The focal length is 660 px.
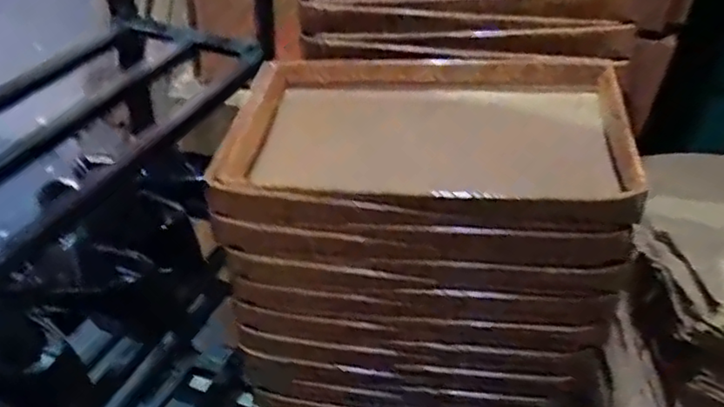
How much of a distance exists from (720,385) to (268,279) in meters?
0.421

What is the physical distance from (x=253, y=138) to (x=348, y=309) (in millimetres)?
181

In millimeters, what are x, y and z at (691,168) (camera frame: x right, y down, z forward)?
(484, -52, 965)

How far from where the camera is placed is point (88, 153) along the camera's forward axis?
37.90 inches

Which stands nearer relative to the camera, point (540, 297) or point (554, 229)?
point (554, 229)

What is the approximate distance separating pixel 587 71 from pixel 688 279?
0.219 m

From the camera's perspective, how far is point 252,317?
0.644m

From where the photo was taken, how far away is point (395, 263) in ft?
1.856

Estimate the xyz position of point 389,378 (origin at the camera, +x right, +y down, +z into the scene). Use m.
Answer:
(0.028, 0.182, 0.680)

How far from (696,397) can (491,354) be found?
191mm

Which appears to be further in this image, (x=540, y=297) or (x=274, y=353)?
(x=274, y=353)

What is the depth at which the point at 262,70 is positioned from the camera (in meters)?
0.674

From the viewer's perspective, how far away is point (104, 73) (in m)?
0.938

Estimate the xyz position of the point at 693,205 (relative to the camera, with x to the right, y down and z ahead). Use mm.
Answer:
(407, 3, 805)

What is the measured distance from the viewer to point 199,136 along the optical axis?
3.435 feet

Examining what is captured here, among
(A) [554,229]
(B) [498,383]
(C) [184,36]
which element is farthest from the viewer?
(C) [184,36]

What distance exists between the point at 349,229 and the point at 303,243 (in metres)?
0.046

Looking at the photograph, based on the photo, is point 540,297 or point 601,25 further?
point 601,25

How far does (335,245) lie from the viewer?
0.561m

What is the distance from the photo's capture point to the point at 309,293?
0.608 m

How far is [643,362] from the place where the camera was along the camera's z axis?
2.542 feet

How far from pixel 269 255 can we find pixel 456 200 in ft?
0.585

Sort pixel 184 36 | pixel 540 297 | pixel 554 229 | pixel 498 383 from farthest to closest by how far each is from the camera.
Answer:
pixel 184 36 → pixel 498 383 → pixel 540 297 → pixel 554 229
